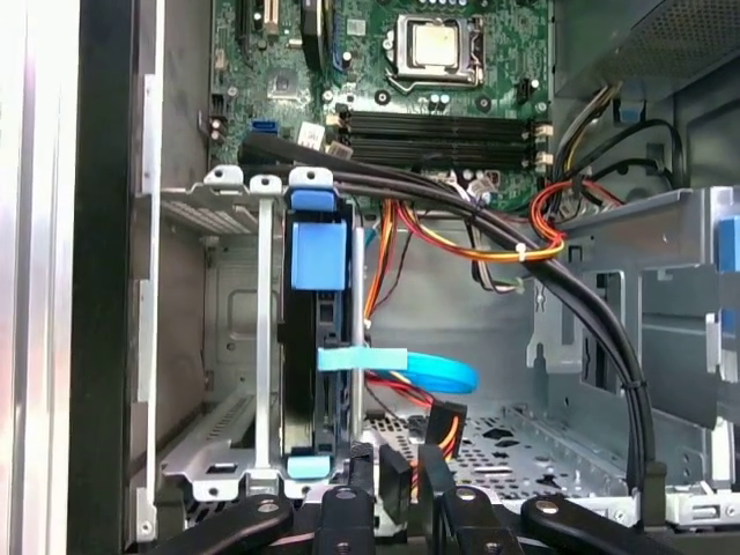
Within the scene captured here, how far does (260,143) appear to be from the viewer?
260 mm

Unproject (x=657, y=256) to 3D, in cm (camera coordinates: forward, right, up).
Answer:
(22.4, 14.2, 1.3)

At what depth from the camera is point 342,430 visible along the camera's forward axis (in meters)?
0.190

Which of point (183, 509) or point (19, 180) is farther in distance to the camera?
point (19, 180)

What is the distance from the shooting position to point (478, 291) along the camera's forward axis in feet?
1.141

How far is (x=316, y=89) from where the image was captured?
0.323 metres

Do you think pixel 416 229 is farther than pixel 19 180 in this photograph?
No

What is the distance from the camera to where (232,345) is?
0.329 metres

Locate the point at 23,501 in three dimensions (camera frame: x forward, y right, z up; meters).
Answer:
(0.321, -0.246, -0.155)

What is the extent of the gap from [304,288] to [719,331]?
16.9 centimetres

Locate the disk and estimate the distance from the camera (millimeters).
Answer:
(318,334), 185 millimeters

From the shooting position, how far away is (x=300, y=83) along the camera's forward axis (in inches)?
12.68

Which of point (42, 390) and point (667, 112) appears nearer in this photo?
point (42, 390)

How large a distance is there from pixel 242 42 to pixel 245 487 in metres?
0.284

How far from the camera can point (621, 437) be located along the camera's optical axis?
250 millimetres

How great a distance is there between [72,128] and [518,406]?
38.5cm

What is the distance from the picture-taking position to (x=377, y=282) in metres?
0.272

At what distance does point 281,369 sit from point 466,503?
0.327 ft
